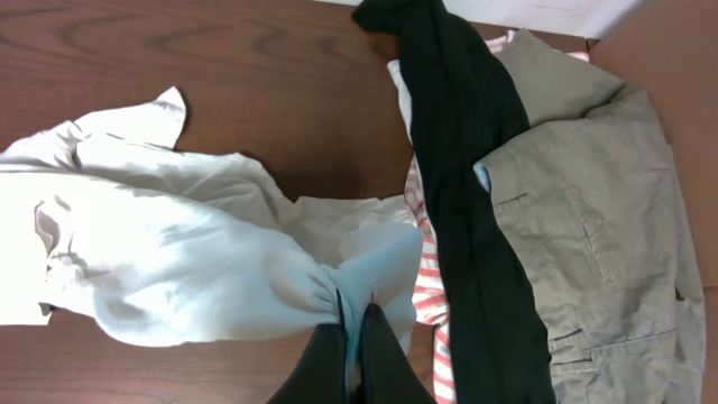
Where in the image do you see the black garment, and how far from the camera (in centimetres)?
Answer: [460, 134], 46.9 cm
